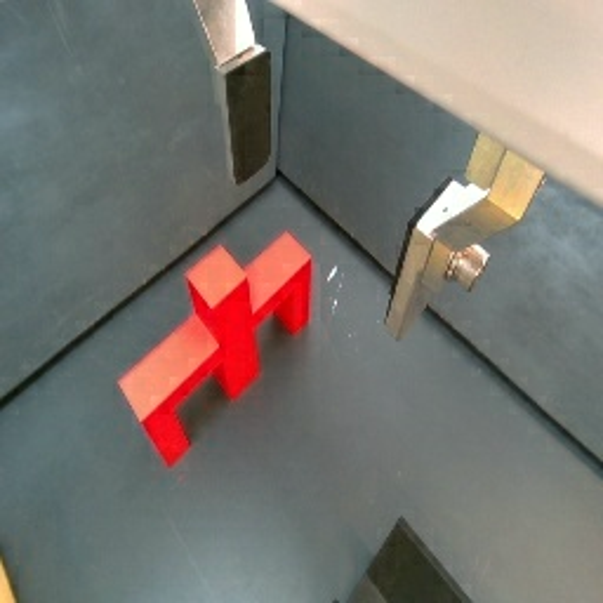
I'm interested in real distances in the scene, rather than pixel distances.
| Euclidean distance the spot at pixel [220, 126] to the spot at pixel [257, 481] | 27.8 centimetres |
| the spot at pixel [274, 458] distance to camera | 29.2 centimetres |
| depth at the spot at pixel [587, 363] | 28.8 centimetres |
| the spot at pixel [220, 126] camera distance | 39.8 centimetres |
